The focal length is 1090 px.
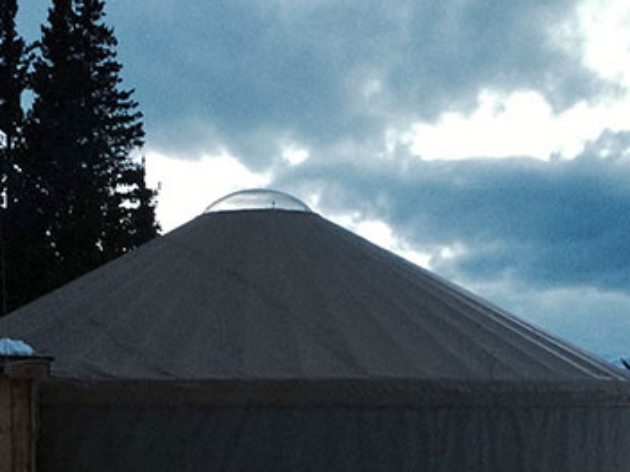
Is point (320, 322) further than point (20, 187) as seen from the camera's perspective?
No

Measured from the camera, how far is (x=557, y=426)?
26.0ft

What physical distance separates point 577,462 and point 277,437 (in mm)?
2330

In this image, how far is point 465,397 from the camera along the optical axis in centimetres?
751

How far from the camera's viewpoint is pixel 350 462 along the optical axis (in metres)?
7.27

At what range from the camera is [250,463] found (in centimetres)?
721

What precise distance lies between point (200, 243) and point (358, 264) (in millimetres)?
1376

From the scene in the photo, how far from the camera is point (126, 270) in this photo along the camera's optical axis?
909 centimetres

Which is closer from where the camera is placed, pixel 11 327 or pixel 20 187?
pixel 11 327

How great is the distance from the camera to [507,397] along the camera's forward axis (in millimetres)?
7644

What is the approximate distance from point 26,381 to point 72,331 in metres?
0.92

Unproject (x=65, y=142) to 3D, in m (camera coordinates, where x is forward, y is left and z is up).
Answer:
(26.10, 5.96, 2.21)

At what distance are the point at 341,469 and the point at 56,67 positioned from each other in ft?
71.8

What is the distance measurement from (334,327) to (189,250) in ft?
6.08

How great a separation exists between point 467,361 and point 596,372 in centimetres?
153

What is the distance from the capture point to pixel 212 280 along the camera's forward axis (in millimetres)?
8621

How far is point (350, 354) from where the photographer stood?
24.9ft

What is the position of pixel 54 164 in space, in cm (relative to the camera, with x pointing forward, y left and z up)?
(2579, 616, 168)

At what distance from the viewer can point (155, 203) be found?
2926cm

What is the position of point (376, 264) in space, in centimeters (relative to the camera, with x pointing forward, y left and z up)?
(919, -51, -25)
